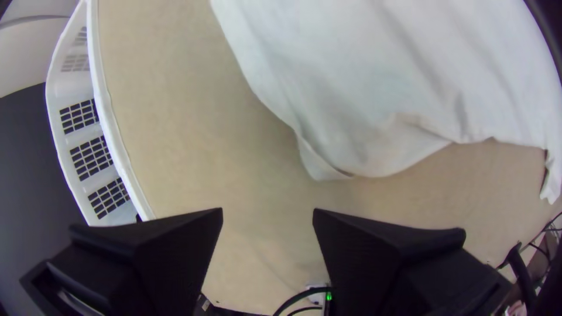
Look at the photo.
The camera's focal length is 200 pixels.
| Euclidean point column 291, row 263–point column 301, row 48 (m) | 0.212 |
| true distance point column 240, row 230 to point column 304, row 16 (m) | 0.207 |
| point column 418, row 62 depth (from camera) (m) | 0.105 |
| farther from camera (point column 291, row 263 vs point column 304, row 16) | point column 291, row 263 |
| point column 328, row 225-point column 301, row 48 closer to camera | point column 328, row 225 |
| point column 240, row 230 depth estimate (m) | 0.207 |
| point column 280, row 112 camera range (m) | 0.150 |
